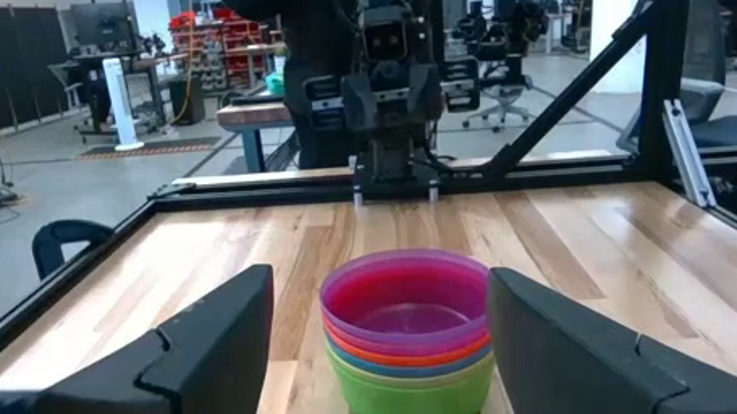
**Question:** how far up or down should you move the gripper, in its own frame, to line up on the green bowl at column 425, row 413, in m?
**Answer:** Move the gripper 0.173 metres down.

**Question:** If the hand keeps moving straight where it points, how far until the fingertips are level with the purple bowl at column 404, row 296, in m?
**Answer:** Still 0.249 metres.

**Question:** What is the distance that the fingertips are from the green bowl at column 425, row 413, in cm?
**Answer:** Around 23.8 centimetres to the green bowl at column 425, row 413.

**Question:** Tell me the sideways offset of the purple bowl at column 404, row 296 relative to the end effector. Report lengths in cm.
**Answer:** 3.7 centimetres right, roughly.

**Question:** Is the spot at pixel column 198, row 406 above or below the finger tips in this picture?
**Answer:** In the picture, the spot at pixel column 198, row 406 is below the finger tips.

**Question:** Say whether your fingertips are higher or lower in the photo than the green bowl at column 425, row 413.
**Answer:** In the photo, the fingertips appear higher than the green bowl at column 425, row 413.

